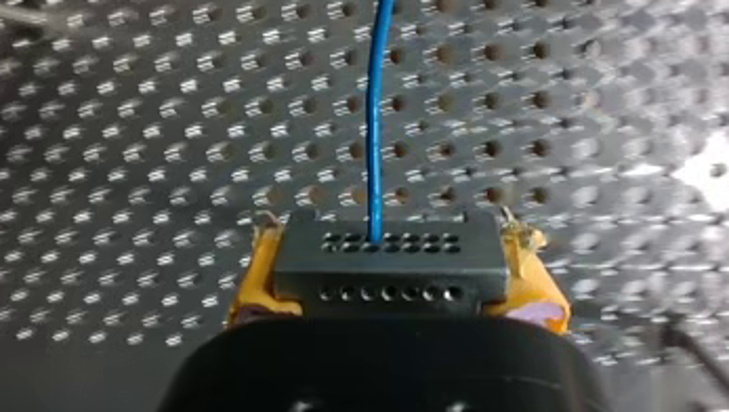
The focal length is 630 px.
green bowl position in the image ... Green bowl not found.
